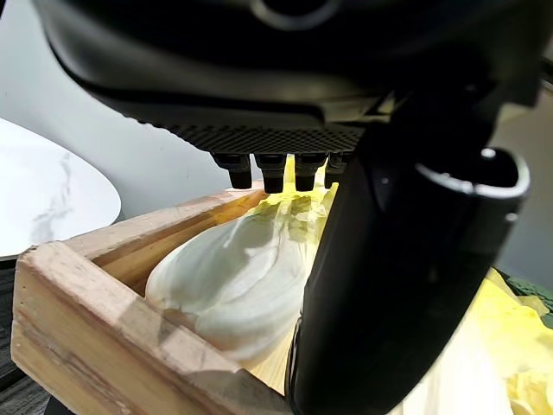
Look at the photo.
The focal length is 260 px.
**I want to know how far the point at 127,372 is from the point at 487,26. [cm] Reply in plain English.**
About 12.4 centimetres.

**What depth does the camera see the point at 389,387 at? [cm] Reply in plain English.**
The depth is 5.8 centimetres.

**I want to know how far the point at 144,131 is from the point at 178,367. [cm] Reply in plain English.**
About 84.3 centimetres.

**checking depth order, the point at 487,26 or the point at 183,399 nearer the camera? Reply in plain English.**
It looks like the point at 487,26 is nearer.

